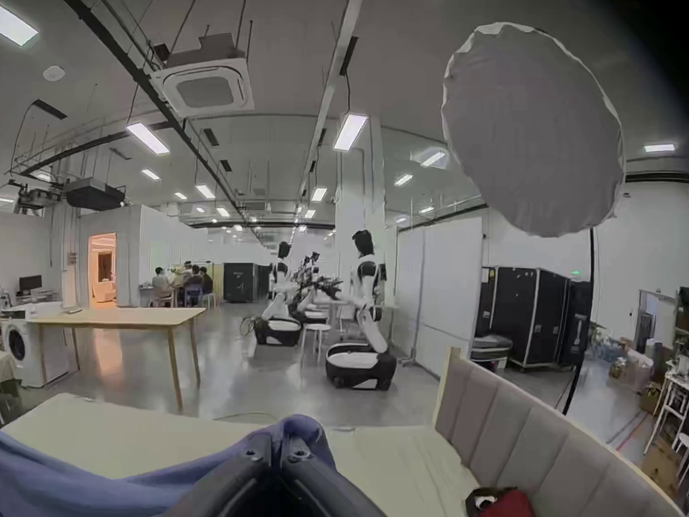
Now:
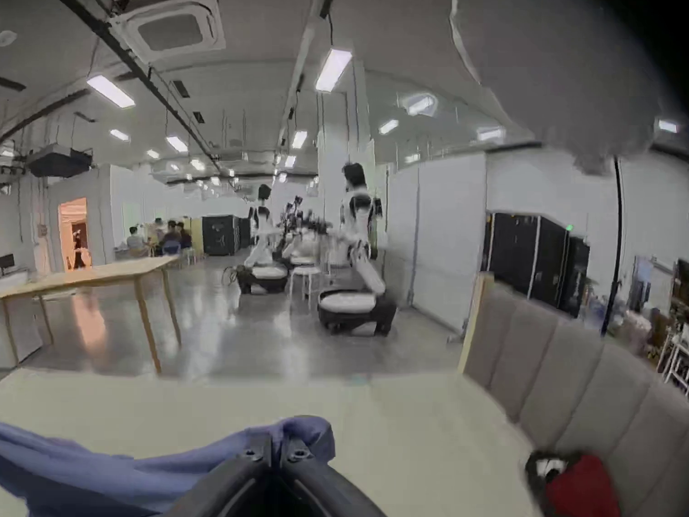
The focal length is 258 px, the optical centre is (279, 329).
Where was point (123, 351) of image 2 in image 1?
[147, 386]
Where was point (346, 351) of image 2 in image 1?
[348, 404]
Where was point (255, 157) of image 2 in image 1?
[278, 206]
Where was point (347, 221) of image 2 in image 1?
[355, 284]
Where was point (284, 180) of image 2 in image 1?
[303, 230]
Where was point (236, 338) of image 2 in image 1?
[249, 385]
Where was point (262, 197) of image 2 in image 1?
[282, 255]
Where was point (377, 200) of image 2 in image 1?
[382, 266]
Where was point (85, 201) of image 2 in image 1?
[115, 236]
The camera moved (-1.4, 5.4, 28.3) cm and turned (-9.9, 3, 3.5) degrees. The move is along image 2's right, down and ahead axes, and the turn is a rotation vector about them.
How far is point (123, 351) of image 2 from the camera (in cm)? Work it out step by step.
Same point in image 1: (147, 386)
Lens distortion: too large to triangulate
Depth by eye ~ 210.4 cm
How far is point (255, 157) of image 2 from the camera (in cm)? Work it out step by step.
Same point in image 1: (278, 206)
Lens distortion: too large to triangulate
Depth by eye ~ 656.1 cm
